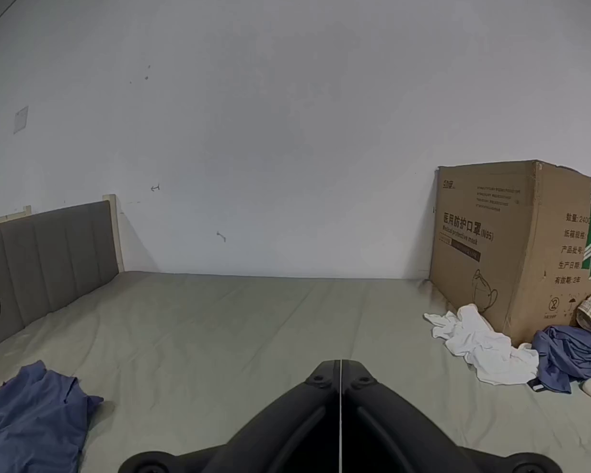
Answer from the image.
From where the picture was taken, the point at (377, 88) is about 99.1 cm away.
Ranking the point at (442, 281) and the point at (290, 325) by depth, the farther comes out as the point at (442, 281).
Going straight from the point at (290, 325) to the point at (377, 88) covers 96.0 cm.
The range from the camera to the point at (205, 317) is 79.3 cm.
